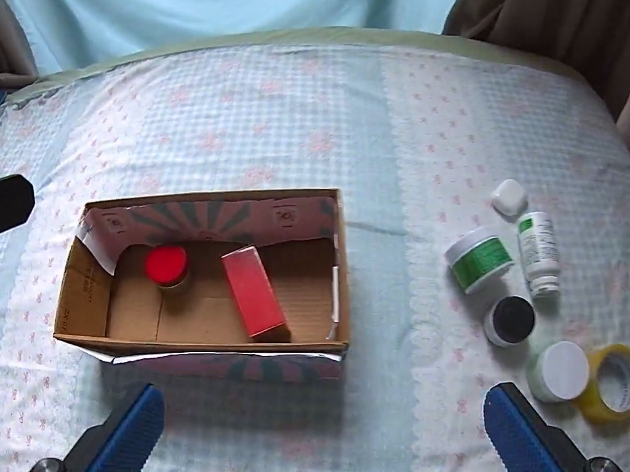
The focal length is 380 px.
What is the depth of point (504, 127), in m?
0.538
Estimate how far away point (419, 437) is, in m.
0.375
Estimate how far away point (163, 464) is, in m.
0.365
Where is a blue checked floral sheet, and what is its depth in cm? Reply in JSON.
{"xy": [261, 117], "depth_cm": 56.0}
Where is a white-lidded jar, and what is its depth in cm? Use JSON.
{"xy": [559, 370], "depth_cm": 35.6}
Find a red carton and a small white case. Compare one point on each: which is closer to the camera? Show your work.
Red carton: pixel (256, 303), depth ≈ 39.9 cm
Small white case: pixel (508, 197), depth ≈ 47.0 cm
Comparison: 39.9 < 47.0
Answer: red carton
